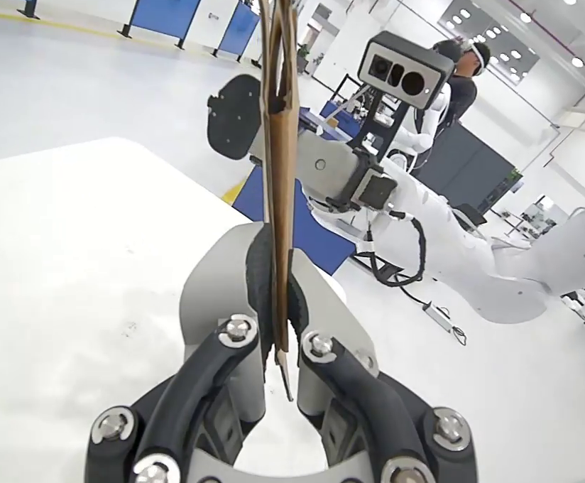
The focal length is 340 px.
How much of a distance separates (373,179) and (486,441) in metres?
2.371

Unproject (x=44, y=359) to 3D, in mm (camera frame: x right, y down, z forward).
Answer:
(-240, 114, 307)

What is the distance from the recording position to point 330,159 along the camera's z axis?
28.1 cm

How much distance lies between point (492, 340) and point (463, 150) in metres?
3.174

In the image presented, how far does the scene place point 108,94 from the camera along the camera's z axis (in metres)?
2.500

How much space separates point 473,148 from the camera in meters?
5.251

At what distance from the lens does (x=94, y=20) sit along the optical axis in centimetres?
365.4

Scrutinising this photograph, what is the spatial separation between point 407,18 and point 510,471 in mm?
8271

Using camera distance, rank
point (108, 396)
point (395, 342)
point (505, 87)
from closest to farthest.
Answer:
point (108, 396)
point (395, 342)
point (505, 87)

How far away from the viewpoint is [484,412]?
219.7cm

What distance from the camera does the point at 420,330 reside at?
2.534m

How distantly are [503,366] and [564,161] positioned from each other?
6193 millimetres

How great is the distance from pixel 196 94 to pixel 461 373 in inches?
145.04

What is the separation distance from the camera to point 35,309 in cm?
34.0

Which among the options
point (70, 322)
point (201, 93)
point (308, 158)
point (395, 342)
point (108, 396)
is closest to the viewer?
point (308, 158)

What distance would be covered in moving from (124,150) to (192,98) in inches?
128.31

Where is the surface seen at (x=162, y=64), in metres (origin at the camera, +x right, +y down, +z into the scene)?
(-1.491, -2.041, 3.895)

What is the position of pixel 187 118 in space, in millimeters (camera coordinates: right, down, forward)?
(-953, -1114, 3076)

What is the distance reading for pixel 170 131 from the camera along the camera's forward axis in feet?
8.718

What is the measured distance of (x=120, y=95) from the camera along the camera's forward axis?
8.571ft

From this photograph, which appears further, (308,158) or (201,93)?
(201,93)

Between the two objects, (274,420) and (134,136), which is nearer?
(274,420)

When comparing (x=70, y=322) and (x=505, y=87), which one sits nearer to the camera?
(x=70, y=322)
